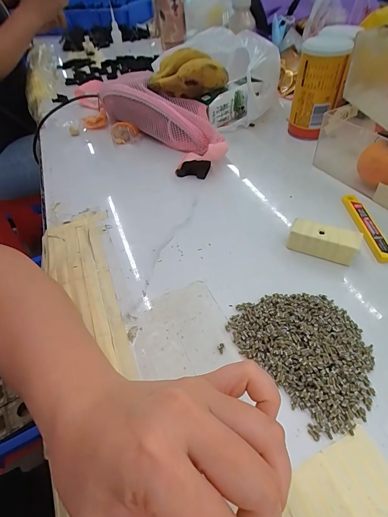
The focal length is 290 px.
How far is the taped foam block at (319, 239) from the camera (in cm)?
29.2
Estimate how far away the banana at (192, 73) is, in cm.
46.0
